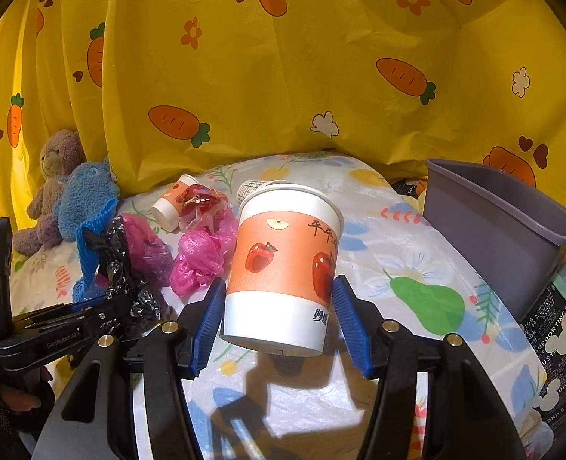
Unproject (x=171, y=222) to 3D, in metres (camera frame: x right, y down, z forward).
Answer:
(-0.173, -0.011, 0.327)

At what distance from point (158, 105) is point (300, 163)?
0.371 m

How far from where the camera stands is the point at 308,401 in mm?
129

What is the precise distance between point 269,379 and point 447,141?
2.104ft

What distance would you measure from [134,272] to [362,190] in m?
0.336

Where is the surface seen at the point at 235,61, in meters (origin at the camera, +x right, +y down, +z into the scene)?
(-0.090, -0.326, 0.355)

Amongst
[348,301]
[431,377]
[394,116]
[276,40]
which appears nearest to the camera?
[431,377]

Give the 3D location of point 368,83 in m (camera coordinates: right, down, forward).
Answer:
(0.197, -0.335, 0.426)

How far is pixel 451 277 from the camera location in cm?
19.1

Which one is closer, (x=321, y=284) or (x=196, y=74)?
(x=321, y=284)

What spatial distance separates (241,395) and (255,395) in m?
0.011

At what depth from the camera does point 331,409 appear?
0.396 ft

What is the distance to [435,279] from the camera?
19.5cm

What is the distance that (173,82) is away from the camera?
0.414m

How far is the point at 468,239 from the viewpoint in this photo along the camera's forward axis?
202 millimetres

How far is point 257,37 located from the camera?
1.010 feet

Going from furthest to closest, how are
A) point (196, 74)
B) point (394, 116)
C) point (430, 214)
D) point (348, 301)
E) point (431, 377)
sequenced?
point (394, 116) → point (196, 74) → point (430, 214) → point (348, 301) → point (431, 377)

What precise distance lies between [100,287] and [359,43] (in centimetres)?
66.5

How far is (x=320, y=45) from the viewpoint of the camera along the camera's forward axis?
365 mm

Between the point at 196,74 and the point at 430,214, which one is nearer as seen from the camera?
the point at 430,214

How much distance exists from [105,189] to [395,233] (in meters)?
0.595

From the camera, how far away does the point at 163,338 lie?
0.219 ft

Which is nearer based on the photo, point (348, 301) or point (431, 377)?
point (431, 377)
